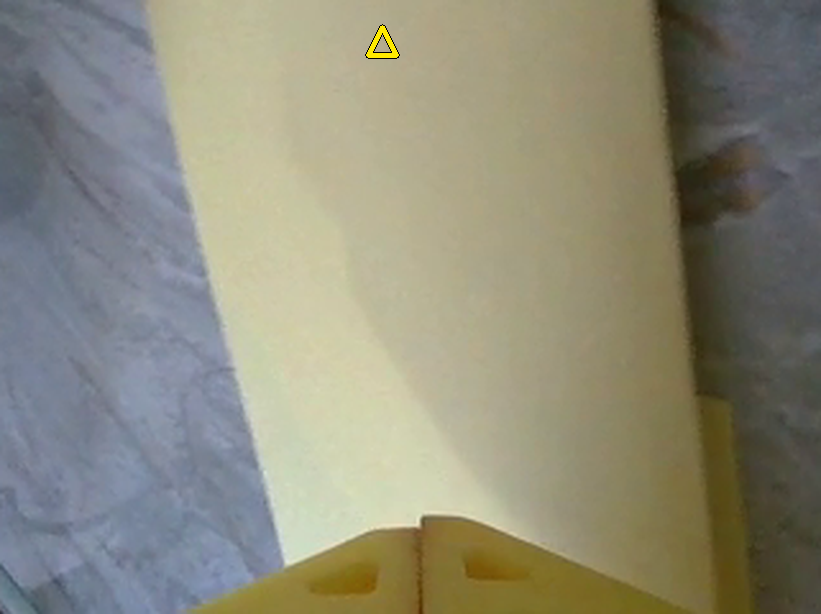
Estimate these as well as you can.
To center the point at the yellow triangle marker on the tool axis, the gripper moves 4 mm to the left and 41 mm up.
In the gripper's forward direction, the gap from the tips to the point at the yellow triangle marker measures 34 mm.
